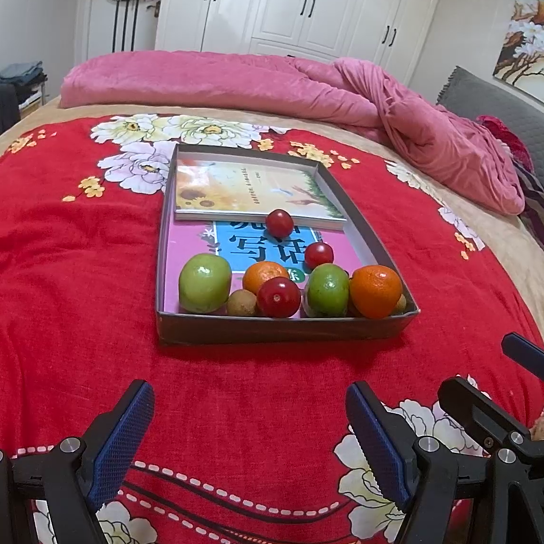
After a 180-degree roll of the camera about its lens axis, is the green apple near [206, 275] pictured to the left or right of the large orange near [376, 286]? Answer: right
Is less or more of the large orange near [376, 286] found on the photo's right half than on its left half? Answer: more
